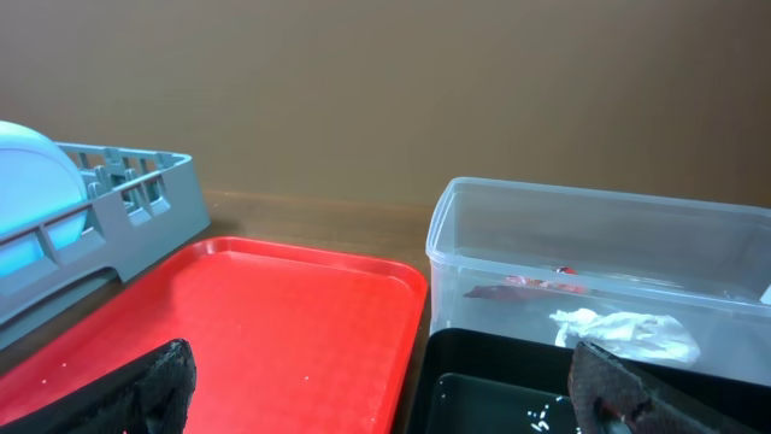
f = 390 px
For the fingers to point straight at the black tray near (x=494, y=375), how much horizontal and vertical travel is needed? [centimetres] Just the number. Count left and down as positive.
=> -8.8, 17.1
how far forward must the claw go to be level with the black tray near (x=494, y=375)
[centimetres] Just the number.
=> 15.6
